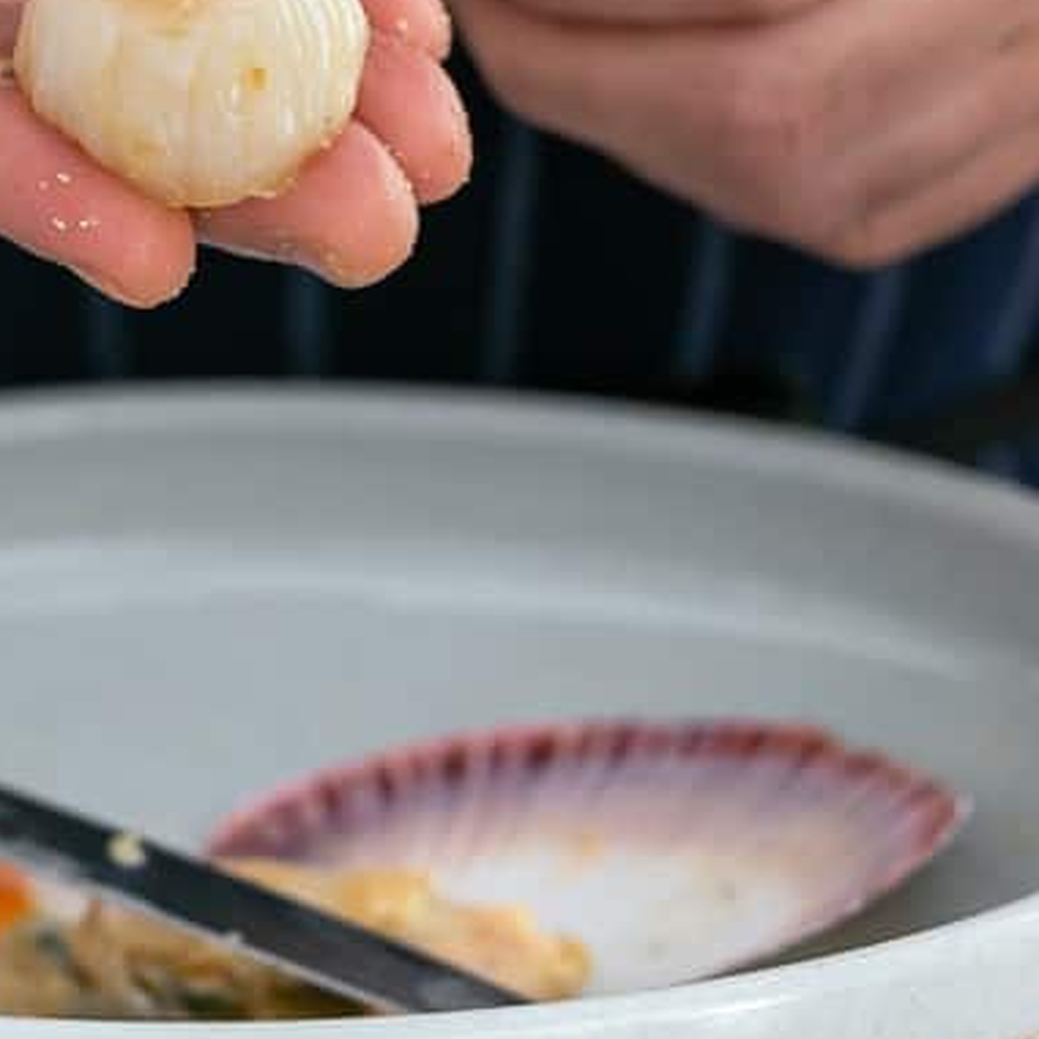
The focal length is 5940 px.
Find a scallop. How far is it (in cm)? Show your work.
Position in the image: (627, 832)
Endpoints: (228, 821), (944, 843)
Size in pixels = sqrt((944 - 228)^2 + (843 - 821)^2) = 716 px
Actual size: about 8.3 cm
Depth = focal length * actual size / size in pixels = 5940 * 8.3 / 716 = 68.9 cm
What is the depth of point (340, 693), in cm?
72.9
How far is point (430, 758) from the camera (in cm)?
70.0
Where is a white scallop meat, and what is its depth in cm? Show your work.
Position in the image: (195, 50)
Endpoints: (20, 39), (365, 58)
Size in pixels = sqrt((365 - 20)^2 + (58 - 39)^2) = 346 px
Actual size: about 3.5 cm
Depth = focal length * actual size / size in pixels = 5940 * 3.5 / 346 = 60.1 cm
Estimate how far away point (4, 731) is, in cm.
71.9
